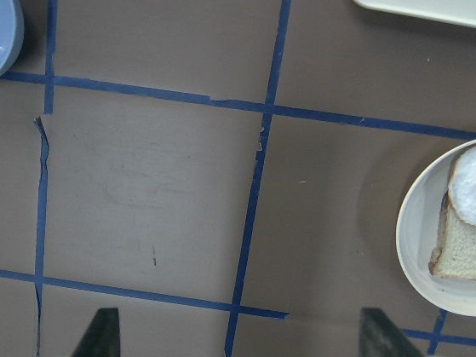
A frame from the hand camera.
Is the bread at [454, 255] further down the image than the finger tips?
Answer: No.
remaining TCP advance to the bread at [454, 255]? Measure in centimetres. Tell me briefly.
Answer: 26.4 cm more.
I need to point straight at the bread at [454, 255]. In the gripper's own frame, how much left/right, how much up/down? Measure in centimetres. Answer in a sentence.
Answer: The gripper should go 25.5 cm to the right and 5.8 cm down.
